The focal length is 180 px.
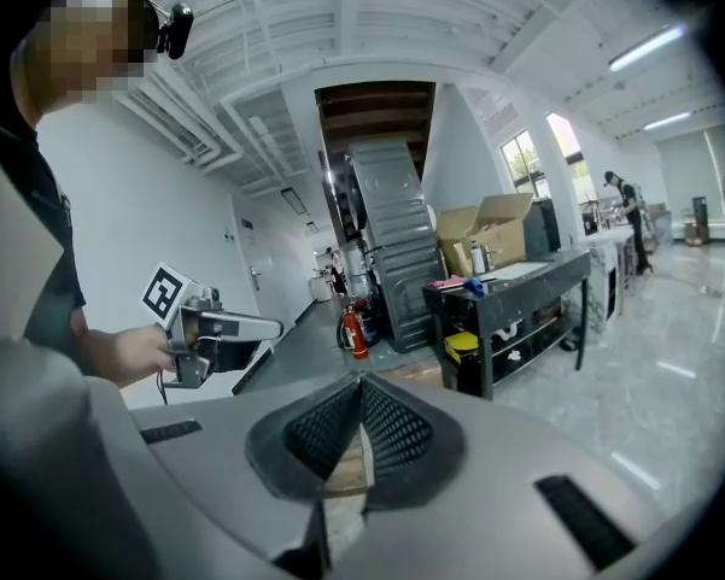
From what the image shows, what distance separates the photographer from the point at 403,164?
118.7 centimetres

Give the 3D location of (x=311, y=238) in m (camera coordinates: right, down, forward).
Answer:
(-1.175, -1.200, 4.023)

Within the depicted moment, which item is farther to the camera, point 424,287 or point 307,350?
point 307,350

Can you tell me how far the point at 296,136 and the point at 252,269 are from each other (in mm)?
1795

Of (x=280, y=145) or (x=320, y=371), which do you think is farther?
(x=280, y=145)

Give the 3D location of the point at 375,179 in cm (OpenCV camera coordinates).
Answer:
(9.7, -80.0, 118.0)

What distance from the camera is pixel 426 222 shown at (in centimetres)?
126.5

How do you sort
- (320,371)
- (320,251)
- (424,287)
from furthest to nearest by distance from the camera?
(320,251) > (320,371) > (424,287)

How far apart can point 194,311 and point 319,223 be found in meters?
4.064

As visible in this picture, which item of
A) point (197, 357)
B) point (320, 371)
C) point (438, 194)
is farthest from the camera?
point (438, 194)

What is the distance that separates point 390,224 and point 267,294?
6.698 ft

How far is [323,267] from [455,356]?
11.759 feet

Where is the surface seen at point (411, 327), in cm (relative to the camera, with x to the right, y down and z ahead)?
(37.9, 28.8, 135.7)

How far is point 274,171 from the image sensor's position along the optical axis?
1979 mm

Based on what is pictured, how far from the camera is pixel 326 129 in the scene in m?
1.448

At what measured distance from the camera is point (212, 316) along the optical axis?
7.36 inches

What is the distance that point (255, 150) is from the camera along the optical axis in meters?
1.530

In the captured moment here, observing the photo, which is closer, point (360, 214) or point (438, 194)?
point (360, 214)

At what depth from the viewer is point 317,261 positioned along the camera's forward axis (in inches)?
162.29

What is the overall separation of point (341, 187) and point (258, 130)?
1353 mm

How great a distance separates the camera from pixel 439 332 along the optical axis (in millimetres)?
1060

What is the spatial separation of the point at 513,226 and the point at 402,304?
0.994 m

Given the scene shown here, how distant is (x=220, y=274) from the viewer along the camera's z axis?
4.953 feet
